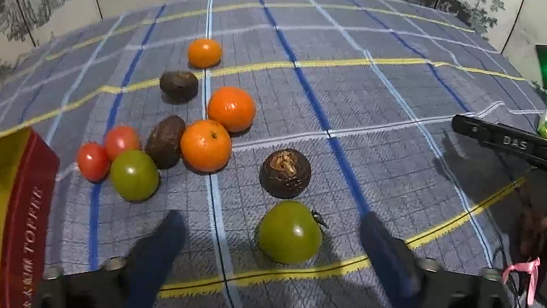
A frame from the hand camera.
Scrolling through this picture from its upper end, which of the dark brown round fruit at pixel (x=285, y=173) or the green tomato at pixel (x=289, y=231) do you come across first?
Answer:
The dark brown round fruit
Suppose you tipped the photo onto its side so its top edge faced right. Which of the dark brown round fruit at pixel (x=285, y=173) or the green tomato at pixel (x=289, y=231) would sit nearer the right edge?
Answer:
The dark brown round fruit
